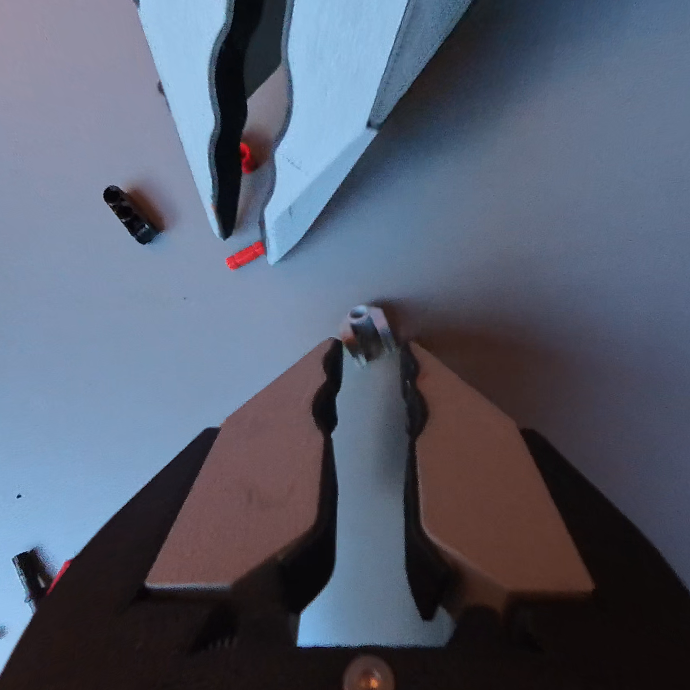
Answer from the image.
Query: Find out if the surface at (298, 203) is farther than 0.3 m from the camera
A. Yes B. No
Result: B
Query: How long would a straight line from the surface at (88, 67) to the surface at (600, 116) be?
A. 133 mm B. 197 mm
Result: B
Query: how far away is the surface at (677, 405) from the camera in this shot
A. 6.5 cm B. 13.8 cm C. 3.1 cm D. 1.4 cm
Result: B
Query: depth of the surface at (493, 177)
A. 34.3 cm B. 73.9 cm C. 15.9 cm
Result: C
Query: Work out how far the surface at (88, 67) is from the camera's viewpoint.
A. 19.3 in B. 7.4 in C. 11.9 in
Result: B
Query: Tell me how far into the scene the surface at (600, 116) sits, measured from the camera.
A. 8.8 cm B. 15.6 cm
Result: B
